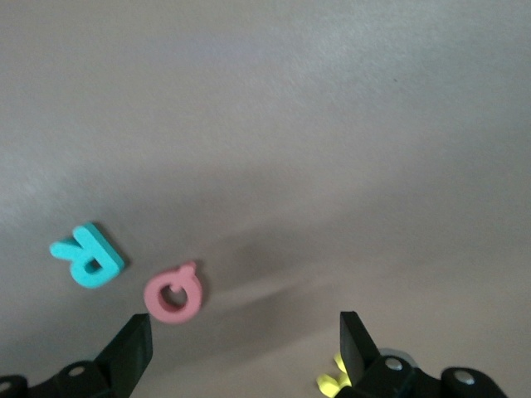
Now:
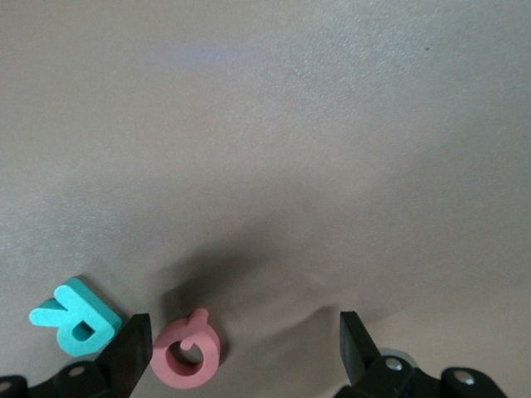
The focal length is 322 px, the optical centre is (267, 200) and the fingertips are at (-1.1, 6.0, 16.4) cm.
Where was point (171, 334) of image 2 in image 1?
[163, 278]
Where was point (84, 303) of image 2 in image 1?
[96, 243]
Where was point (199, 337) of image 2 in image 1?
[186, 283]
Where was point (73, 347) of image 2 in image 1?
[83, 278]
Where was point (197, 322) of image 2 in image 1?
[185, 272]
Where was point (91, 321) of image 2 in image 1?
[101, 259]
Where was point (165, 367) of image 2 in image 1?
[156, 304]
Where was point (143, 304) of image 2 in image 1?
[144, 251]
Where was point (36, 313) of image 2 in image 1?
[56, 247]
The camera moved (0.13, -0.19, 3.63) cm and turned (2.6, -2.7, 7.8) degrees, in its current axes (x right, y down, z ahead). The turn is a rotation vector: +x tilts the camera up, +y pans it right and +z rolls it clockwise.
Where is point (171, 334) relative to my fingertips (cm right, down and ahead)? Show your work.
Match in image 1: (163, 278)
Lens distortion: small
Corrected for the turn = (163, 278) rotated by (-2.6, 2.7, -7.8) degrees = (191, 305)
Parallax in y = 305 - 334 = -29 px
Pixels from centre = 305 - 200 = 105 px
Depth = (focal length * move down - pixels from centre * move ahead) / parallax = (322 * (-0.19) - 105 * 3.63) / (-29) = (-61.18 - 381.15) / (-29) = -442.33 / (-29) = 15.3 cm
Right of the camera = (x - centre x) * depth / focal length = (171 - 267) * 15.3 / 322 = -4.6 cm
Down from the camera = (y - centre y) * depth / focal length = (334 - 200) * 15.3 / 322 = 6.4 cm
Offset = (right, down, depth) - fingertips = (-4.6, 6.4, 15.3) - (-1.1, 6.0, 16.4) = (-3.5, 0.4, -1.1) cm
Is that point where the fingertips would close? maybe
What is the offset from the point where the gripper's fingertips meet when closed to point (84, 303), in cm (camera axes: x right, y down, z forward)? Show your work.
Match in image 1: (96, 243)
Lens distortion: small
Corrected for the turn = (96, 243) rotated by (-2.6, 2.7, -7.8) degrees = (122, 278)
Parallax in x = 122 - 84 = 38 px
Pixels from centre = 122 - 267 = -145 px
Depth = (focal length * move right - pixels from centre * move ahead) / parallax = (322 * 0.13 - (-145) * 3.63) / 38 = (41.86 - (-526.35)) / 38 = 568.21 / 38 = 15.0 cm
Right of the camera = (x - centre x) * depth / focal length = (84 - 267) * 15.0 / 322 = -8.5 cm
Down from the camera = (y - centre y) * depth / focal length = (303 - 200) * 15.0 / 322 = 4.8 cm
Offset = (right, down, depth) - fingertips = (-8.5, 4.8, 15.0) - (-1.1, 6.0, 16.4) = (-7.4, -1.2, -1.4) cm
Is that point where the fingertips would close? no
